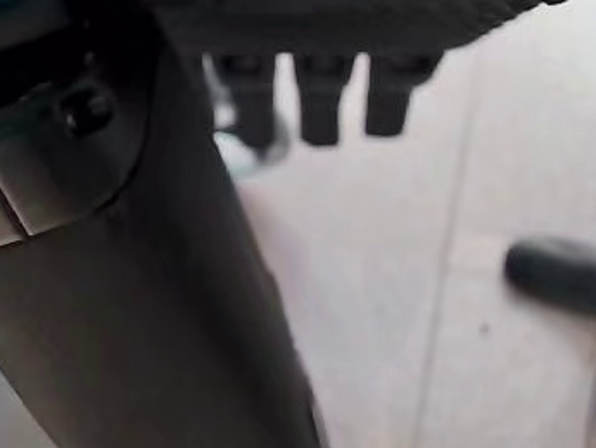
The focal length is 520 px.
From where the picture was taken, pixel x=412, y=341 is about 60.7 centimeters away.
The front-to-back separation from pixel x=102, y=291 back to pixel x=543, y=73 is 51.2 centimeters.
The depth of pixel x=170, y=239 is 6.1 centimeters.
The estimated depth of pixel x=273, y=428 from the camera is 7.3 centimeters.
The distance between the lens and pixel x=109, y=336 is 6.3 centimeters.
